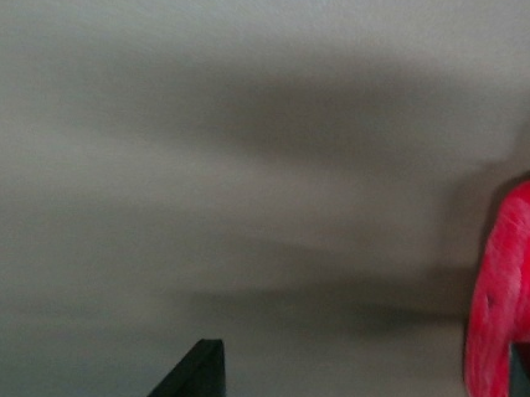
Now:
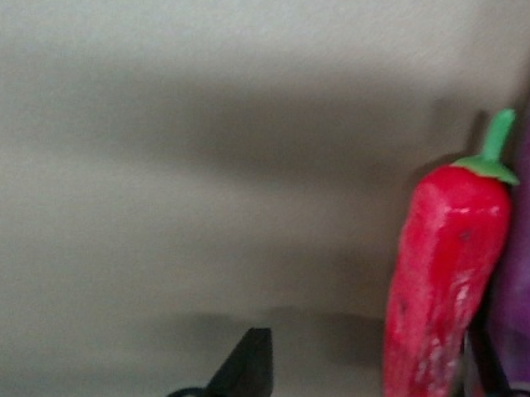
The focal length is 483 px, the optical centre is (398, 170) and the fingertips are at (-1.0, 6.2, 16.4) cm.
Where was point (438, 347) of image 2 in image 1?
[522, 335]
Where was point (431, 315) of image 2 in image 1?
[518, 308]
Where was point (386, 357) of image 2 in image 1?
[471, 343]
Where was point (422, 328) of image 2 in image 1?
[510, 319]
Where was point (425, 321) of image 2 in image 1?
[513, 314]
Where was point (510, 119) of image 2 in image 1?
out of view
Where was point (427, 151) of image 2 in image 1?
[511, 168]
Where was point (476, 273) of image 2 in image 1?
out of view
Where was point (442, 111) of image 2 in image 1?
[525, 132]
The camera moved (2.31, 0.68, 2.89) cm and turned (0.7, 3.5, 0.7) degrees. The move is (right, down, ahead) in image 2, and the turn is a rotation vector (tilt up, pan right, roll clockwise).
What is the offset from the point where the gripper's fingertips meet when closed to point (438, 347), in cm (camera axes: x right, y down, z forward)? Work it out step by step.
Same point in image 1: (522, 335)
Lens distortion: small
Corrected for the turn = (522, 335) rotated by (-0.7, -3.5, -0.7) degrees = (493, 338)
Shift in x = 493 - 438 = 55 px
Pixels from centre = 493 - 398 = 95 px
Depth = (focal length * move right - pixels from centre * move ahead) / shift = (483 * 2.31 - 95 * 2.89) / 55 = (1115.73 - 274.55) / 55 = 841.18 / 55 = 15.3 cm
Right of the camera = (x - centre x) * depth / focal length = (438 - 398) * 15.3 / 483 = 1.3 cm
Down from the camera = (y - centre y) * depth / focal length = (347 - 170) * 15.3 / 483 = 5.6 cm
Offset = (right, down, depth) - fingertips = (1.3, 5.6, 15.3) - (-1.0, 6.2, 16.4) = (2.3, -0.6, -1.1) cm
Would closing now pinch that exact spot? maybe
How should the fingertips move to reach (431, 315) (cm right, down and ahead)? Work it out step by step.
Same point in image 1: (518, 308)
Lens distortion: small
Corrected for the turn = (518, 308) rotated by (-0.7, -3.5, -0.7) degrees = (489, 311)
Shift in x = 489 - 431 = 58 px
Pixels from centre = 489 - 398 = 91 px
Depth = (focal length * move right - pixels from centre * move ahead) / shift = (483 * 2.31 - 91 * 2.89) / 58 = (1115.73 - 262.99) / 58 = 852.74 / 58 = 14.7 cm
Right of the camera = (x - centre x) * depth / focal length = (431 - 398) * 14.7 / 483 = 1.0 cm
Down from the camera = (y - centre y) * depth / focal length = (315 - 170) * 14.7 / 483 = 4.4 cm
Offset = (right, down, depth) - fingertips = (1.0, 4.4, 14.7) - (-1.0, 6.2, 16.4) = (2.0, -1.8, -1.7) cm
Would closing now pinch that exact spot? no
